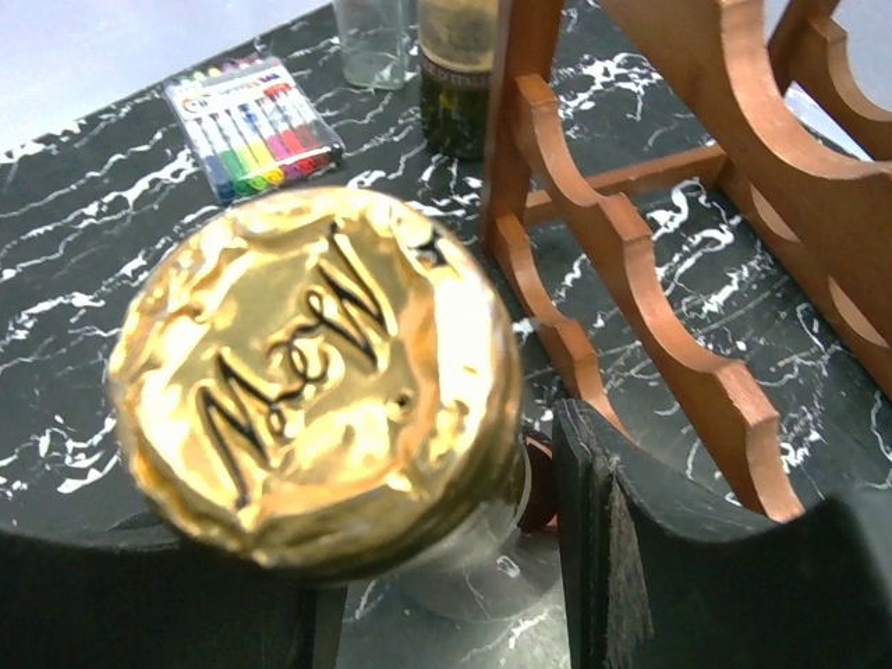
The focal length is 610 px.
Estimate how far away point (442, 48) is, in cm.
40.9
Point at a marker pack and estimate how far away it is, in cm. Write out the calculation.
Location: (264, 142)
Edges: (193, 152), (306, 96)
Span in pixels = sqrt((306 - 193)**2 + (152 - 96)**2) = 126 px
Real span ~ 10.1 cm
Distance = focal length * real span / span in pixels = 610 * 10.1 / 126 = 48.9 cm
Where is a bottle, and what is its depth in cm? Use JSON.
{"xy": [468, 34], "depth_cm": 39.5}
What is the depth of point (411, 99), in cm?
53.0
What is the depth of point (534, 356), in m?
0.410
